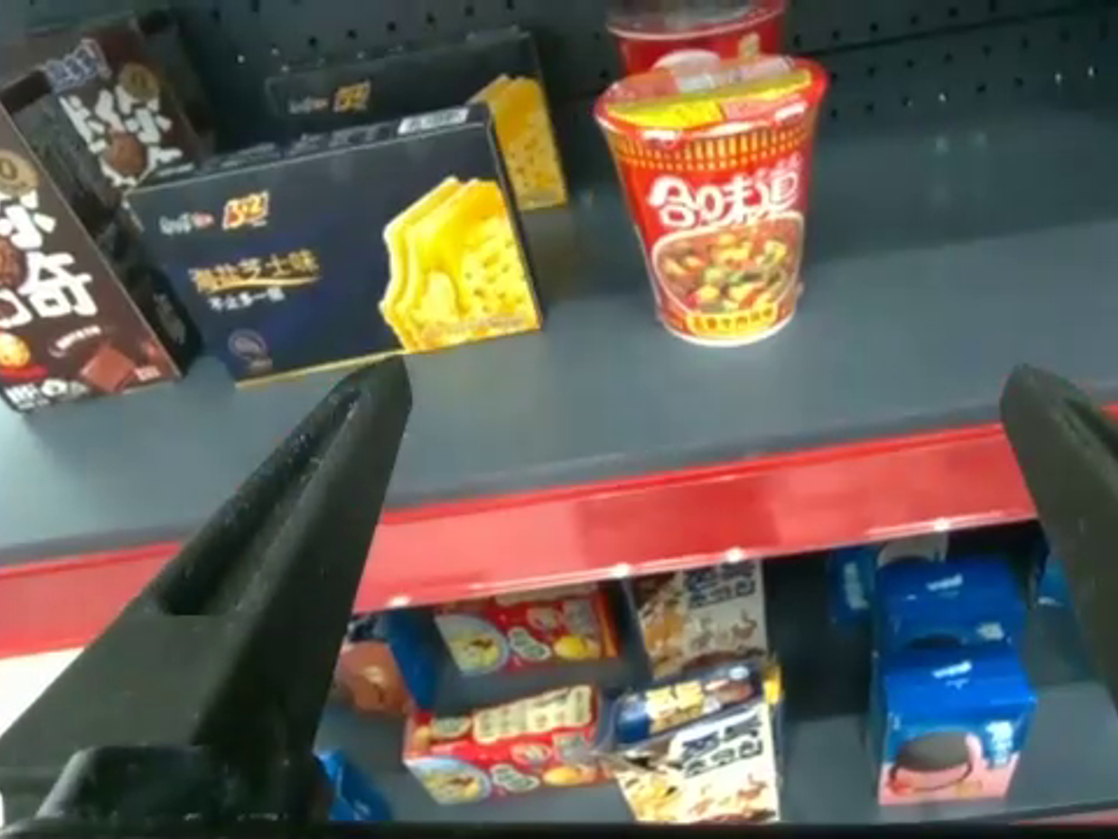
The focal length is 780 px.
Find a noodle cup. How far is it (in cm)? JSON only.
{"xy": [709, 127], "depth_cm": 27.6}
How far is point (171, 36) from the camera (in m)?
0.431
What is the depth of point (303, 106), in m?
0.437
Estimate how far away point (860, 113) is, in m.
0.504
